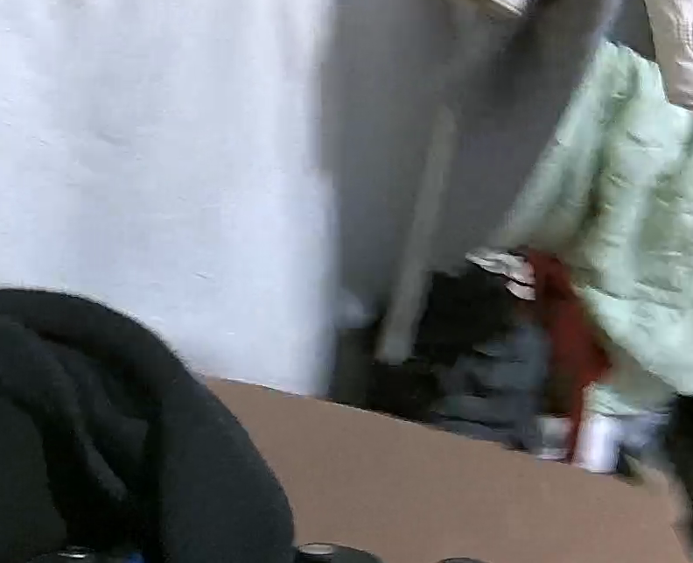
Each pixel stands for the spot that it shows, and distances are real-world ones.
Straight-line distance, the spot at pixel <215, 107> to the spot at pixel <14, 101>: 23.7 cm.
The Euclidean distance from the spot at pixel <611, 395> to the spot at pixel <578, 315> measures 12.7 cm.
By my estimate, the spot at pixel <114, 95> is 72.7 cm from the camera.
